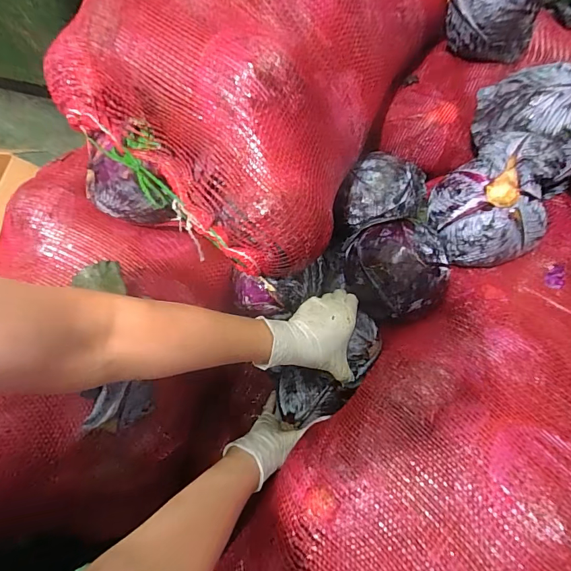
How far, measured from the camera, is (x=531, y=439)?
38.9 centimetres

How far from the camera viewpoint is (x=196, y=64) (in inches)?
14.97

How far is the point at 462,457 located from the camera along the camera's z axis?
15.15 inches

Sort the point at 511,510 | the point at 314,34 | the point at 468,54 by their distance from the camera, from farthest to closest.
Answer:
the point at 468,54 → the point at 314,34 → the point at 511,510

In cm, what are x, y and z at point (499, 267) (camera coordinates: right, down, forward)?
(29.8, -2.5, 53.4)

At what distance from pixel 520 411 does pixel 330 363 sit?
0.678 feet

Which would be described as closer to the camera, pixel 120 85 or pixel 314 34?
pixel 120 85

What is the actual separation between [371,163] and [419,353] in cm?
28.3

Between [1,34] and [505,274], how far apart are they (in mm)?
1689

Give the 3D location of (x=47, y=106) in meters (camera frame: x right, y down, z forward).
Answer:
(-1.079, -0.810, 1.741)

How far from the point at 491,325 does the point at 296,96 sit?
0.36m

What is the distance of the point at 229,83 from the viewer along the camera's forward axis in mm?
377

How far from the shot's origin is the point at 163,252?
51.8 cm

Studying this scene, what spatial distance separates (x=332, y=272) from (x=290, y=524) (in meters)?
0.34

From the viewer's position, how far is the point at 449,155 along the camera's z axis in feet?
1.96

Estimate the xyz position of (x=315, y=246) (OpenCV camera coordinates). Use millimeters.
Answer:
(33, -43, 423)

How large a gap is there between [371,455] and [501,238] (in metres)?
0.29

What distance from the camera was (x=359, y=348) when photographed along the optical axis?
1.619ft

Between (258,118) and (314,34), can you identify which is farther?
(314,34)

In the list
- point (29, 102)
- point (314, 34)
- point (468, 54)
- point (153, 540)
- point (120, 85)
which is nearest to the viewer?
point (153, 540)

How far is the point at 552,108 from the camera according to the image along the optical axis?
1.510ft

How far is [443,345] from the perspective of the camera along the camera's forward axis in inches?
17.63

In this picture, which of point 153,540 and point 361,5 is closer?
point 153,540
